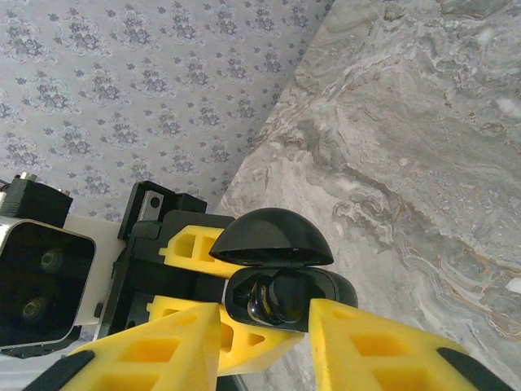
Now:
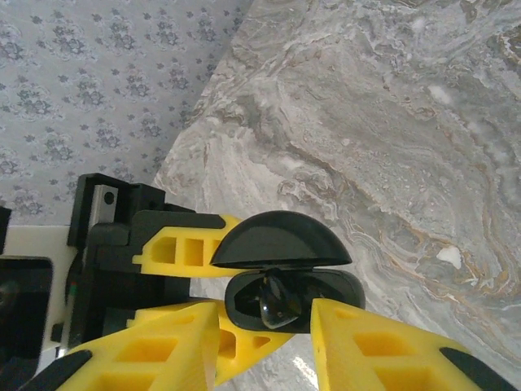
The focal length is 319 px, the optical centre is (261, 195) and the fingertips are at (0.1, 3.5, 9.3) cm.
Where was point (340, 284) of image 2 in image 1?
[325, 283]
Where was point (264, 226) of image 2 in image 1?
[255, 220]
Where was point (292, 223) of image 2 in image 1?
[280, 218]
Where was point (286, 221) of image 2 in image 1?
[276, 217]
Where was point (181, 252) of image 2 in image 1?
[197, 248]
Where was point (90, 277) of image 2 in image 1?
[127, 264]
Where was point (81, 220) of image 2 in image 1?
[130, 218]
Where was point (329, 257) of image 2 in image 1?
[302, 247]
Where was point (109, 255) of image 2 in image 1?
[142, 246]
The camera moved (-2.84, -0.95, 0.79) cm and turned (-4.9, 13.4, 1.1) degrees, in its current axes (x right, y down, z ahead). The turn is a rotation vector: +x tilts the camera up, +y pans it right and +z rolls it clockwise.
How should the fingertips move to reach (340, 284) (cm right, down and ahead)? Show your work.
In image 1: (325, 283)
Lens distortion: small
Corrected for the turn = (325, 283) rotated by (4.9, -13.4, -1.1) degrees = (250, 252)
Shift in x = 250 − 340 = -90 px
Pixels from centre = 250 − 261 = -11 px
Depth = (focal length × move right − pixels from centre × move ahead) ÷ shift = (319 × (-2.84) − (-11) × 0.79) ÷ (-90) = (-905.96 − (-8.69)) ÷ (-90) = -897.27 ÷ (-90) = 10.0 cm
Right of the camera = (x − centre x) × depth ÷ focal length = (340 − 261) × 10.0 ÷ 319 = 2.5 cm
Down from the camera = (y − centre y) × depth ÷ focal length = (284 − 195) × 10.0 ÷ 319 = 2.8 cm
Offset = (right, down, depth) − fingertips = (2.5, 2.8, 10.0) − (0.1, 3.5, 9.3) = (2.4, -0.7, 0.7) cm
Would closing now pinch that exact spot? maybe
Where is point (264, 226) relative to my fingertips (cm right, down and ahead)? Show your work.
In image 1: (255, 220)
Lens distortion: small
Corrected for the turn = (255, 220) rotated by (4.9, -13.4, -1.1) degrees = (179, 194)
Shift in x = 179 − 264 = -85 px
Pixels from centre = 179 − 261 = -82 px
Depth = (focal length × move right − pixels from centre × move ahead) ÷ shift = (319 × (-2.84) − (-82) × 0.79) ÷ (-85) = (-905.96 − (-64.78)) ÷ (-85) = -841.18 ÷ (-85) = 9.9 cm
Right of the camera = (x − centre x) × depth ÷ focal length = (264 − 261) × 9.9 ÷ 319 = 0.1 cm
Down from the camera = (y − centre y) × depth ÷ focal length = (226 − 195) × 9.9 ÷ 319 = 1.0 cm
Offset = (right, down, depth) − fingertips = (0.1, 1.0, 9.9) − (0.1, 3.5, 9.3) = (0.0, -2.5, 0.6) cm
Would closing now pinch that exact spot? no
